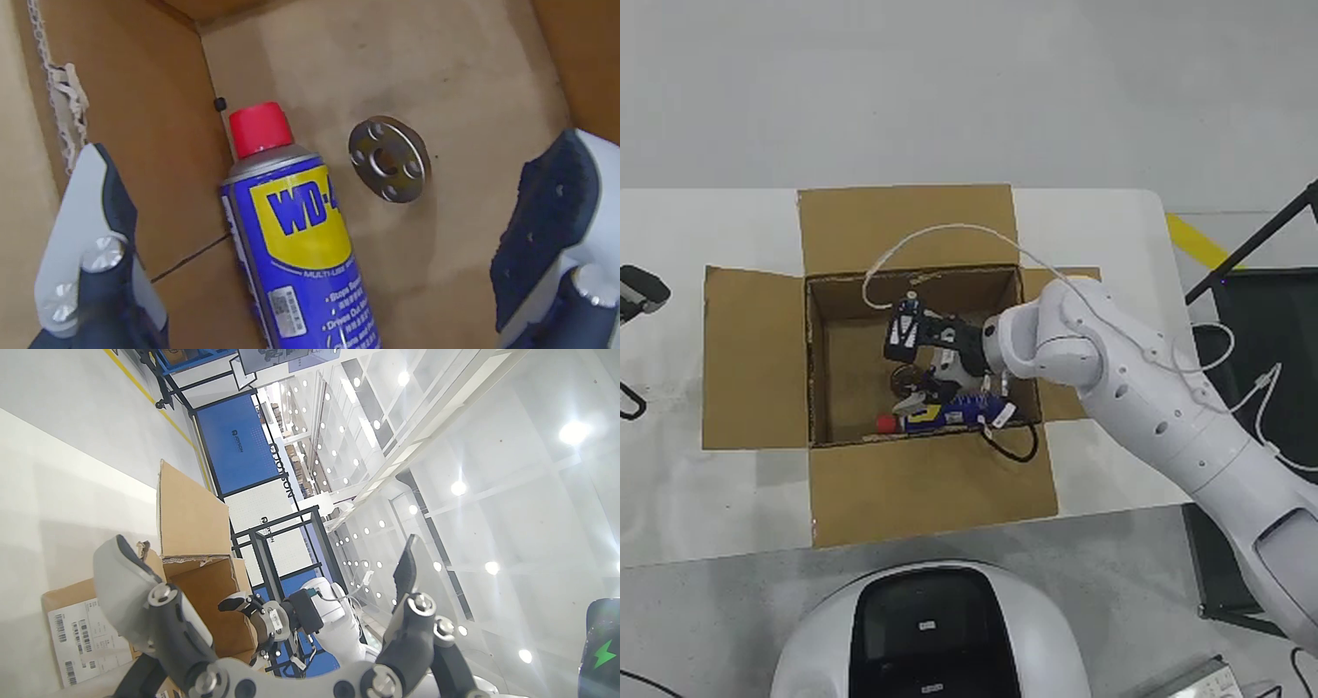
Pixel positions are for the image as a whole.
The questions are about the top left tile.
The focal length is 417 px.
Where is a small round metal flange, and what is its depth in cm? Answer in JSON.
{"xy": [387, 160], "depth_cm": 24.9}
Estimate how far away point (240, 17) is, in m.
0.291
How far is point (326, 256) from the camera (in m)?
0.222
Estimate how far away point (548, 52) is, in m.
0.261
